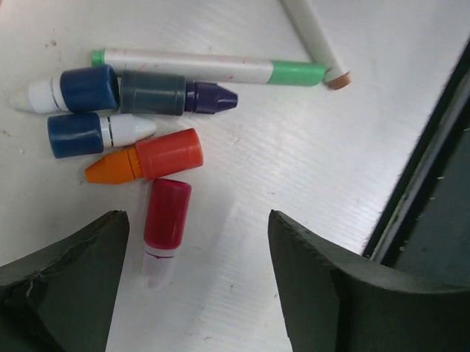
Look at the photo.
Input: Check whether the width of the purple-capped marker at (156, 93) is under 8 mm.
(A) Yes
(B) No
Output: (B) No
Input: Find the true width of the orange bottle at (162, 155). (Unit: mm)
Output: 19 mm
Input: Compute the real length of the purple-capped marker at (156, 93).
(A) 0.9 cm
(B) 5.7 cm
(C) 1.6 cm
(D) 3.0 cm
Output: (B) 5.7 cm
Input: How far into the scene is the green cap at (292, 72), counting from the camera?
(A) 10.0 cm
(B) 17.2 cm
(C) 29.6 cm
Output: (B) 17.2 cm
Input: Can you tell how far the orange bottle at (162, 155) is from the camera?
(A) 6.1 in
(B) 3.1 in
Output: (A) 6.1 in
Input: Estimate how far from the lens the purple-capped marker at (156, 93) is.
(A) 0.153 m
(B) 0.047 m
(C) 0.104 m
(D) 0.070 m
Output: (A) 0.153 m
